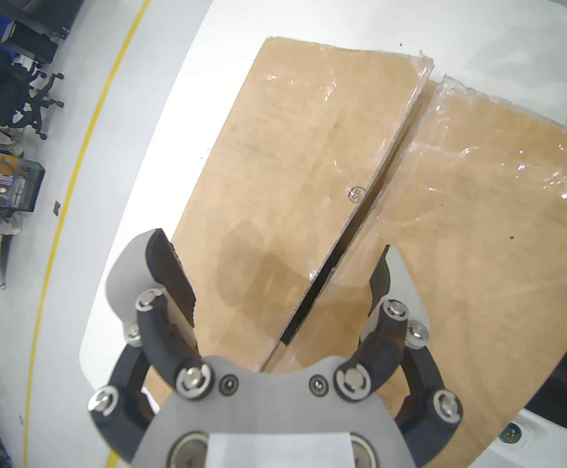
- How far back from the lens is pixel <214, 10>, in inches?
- roughly 15 inches
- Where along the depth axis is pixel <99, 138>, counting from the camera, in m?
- roughly 1.58 metres
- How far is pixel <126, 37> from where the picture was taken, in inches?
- roughly 62 inches
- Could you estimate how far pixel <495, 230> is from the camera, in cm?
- roughly 10 centimetres
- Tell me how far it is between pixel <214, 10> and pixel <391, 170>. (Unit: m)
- roughly 0.52 metres
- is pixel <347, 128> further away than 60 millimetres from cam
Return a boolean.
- true
